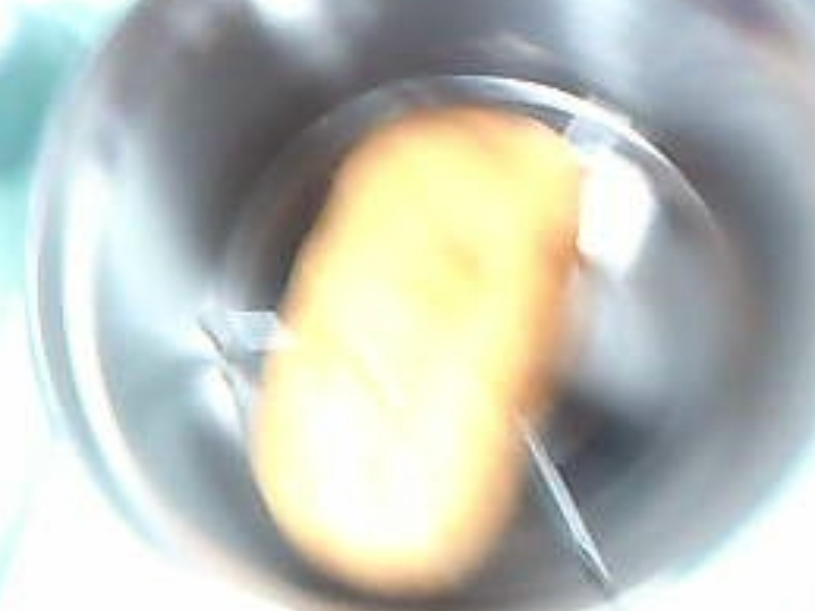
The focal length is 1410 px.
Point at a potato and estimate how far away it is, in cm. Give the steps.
Position in the image: (423, 310)
Opposite edges: (348, 581), (489, 111)
Size in pixels = √((489 − 348)² + (581 − 111)²) = 491 px
True size ≈ 9.4 cm
Depth = focal length × true size / size in pixels = 1410 × 9.4 / 491 = 27.0 cm
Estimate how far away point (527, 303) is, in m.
0.262
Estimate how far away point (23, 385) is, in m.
0.326
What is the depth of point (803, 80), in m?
0.254
